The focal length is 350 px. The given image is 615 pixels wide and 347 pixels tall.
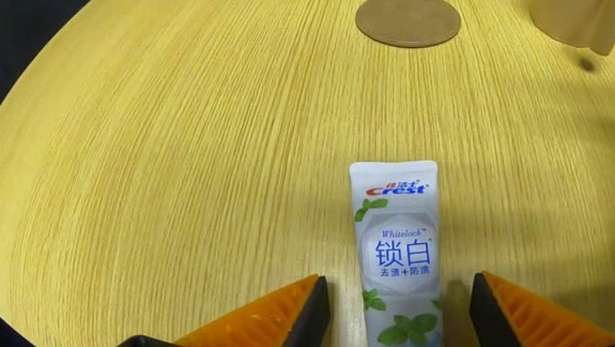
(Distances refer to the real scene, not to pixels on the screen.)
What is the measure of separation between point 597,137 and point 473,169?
0.097 m

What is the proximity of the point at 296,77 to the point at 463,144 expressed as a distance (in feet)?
0.410

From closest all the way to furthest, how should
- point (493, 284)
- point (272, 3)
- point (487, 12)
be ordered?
point (493, 284), point (487, 12), point (272, 3)

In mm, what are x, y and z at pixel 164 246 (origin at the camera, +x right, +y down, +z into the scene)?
(-87, 48, 186)

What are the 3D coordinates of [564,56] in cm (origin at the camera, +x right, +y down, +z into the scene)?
(19.9, -10.7, 20.0)

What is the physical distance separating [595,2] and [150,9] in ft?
1.491

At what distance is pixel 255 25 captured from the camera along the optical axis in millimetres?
277

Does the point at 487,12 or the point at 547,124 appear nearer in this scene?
the point at 547,124

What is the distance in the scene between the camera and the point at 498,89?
0.640 ft

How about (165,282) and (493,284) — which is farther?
(165,282)

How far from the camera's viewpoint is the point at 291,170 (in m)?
0.195

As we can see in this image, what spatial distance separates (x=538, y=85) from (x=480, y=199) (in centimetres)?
11.5

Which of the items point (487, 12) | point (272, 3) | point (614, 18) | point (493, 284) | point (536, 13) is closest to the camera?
point (493, 284)

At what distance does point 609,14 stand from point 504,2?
0.122 m

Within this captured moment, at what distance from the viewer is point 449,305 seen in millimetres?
140

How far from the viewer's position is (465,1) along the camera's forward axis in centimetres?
25.3

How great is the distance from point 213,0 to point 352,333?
361mm

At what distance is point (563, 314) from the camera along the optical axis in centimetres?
8.6

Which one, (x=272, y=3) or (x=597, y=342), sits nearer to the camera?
(x=597, y=342)

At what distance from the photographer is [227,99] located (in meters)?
0.234

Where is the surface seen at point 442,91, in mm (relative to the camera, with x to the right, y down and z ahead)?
(86, -60, 203)

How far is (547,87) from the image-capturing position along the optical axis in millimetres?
188

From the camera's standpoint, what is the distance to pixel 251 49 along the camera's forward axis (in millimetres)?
259
